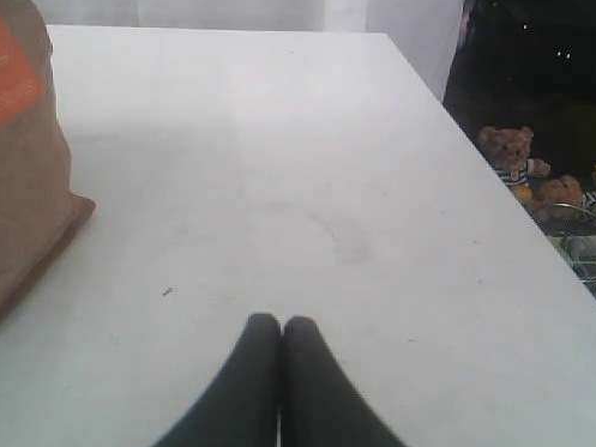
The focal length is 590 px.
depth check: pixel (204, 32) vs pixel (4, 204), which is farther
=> Pixel (204, 32) is deeper.
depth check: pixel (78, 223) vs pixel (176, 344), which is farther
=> It would be pixel (78, 223).
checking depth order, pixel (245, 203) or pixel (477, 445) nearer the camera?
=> Pixel (477, 445) is in front.
